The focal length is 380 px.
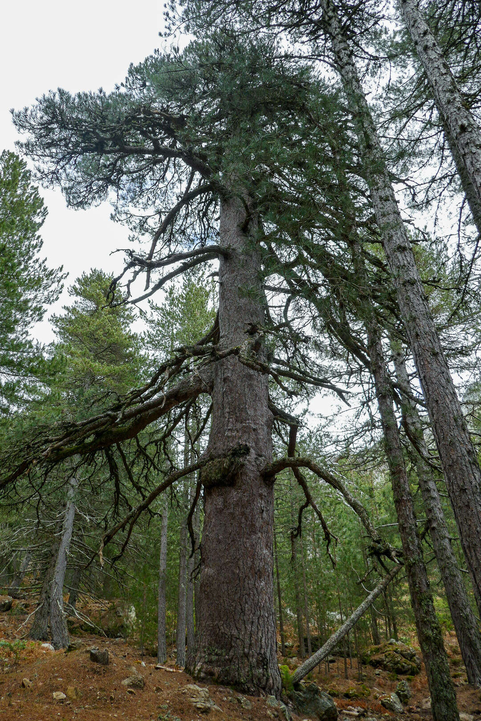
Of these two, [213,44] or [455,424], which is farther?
[213,44]

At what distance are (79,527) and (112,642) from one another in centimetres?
435

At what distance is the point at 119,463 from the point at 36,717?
5329 millimetres

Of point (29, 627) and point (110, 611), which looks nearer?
point (29, 627)

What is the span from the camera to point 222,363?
12.7 ft

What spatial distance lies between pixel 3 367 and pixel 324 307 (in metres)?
8.05

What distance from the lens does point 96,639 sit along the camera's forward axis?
39.7 ft

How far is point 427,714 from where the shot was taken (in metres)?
7.12

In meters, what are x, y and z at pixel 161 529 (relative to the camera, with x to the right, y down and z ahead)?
(-2.79, 5.97, 13.45)

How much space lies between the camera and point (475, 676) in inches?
245

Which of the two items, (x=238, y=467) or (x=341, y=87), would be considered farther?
(x=341, y=87)

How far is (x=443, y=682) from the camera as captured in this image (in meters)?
3.14

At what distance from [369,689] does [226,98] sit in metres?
13.0

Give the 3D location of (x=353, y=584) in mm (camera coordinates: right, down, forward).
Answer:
(3456, 6863, 11648)

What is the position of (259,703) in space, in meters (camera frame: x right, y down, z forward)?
(0.12, 2.15, 2.38)

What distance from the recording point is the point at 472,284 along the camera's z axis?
497 cm

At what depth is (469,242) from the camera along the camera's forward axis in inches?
178

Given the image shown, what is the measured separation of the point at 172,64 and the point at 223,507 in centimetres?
629

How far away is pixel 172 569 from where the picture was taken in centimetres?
1451

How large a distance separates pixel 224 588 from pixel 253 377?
5.96ft

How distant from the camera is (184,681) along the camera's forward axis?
257 cm

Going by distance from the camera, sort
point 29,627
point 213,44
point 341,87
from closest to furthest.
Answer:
1. point 341,87
2. point 213,44
3. point 29,627

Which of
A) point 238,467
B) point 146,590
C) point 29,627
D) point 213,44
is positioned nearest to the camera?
point 238,467
